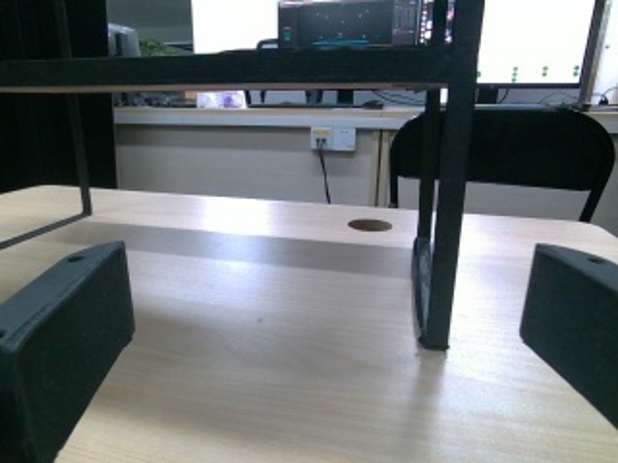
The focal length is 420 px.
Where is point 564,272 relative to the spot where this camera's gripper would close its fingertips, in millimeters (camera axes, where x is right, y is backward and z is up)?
(49, 25, -2)

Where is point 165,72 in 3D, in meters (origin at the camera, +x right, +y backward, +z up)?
(-0.098, -0.281, 0.109)

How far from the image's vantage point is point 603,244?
0.53m

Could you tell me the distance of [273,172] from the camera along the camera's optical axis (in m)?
1.72

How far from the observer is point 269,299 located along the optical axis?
0.37 metres

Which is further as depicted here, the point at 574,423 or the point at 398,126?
the point at 398,126

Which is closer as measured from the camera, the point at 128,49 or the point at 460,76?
the point at 460,76

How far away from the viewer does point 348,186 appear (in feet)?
5.50

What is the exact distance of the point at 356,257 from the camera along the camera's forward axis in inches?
18.62

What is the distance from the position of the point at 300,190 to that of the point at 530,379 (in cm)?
148.2

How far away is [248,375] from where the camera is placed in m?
0.27

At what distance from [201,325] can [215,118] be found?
58.35 inches

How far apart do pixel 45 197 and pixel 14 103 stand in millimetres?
1047

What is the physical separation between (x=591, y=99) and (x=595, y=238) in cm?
170.6

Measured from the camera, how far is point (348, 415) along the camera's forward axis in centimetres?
23.5

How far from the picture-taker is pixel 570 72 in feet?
5.61

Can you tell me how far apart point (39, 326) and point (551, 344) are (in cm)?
9.7

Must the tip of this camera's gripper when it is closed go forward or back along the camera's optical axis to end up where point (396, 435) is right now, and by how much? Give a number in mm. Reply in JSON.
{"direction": "forward", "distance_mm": 110}

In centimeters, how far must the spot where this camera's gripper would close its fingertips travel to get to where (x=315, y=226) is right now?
46.6

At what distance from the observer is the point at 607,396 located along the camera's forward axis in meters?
0.08

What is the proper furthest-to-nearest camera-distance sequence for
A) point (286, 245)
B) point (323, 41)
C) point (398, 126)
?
point (323, 41) → point (398, 126) → point (286, 245)

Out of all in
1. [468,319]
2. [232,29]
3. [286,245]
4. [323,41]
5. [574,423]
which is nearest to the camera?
[574,423]

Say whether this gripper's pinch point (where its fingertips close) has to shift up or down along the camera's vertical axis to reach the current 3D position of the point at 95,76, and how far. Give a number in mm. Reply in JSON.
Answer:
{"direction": "up", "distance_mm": 114}

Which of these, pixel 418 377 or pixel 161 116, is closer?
pixel 418 377

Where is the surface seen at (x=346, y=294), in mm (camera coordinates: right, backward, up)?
(34, -385, -57)

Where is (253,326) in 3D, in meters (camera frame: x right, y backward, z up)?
(-0.043, -0.322, -0.074)

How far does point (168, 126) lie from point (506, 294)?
1634 millimetres
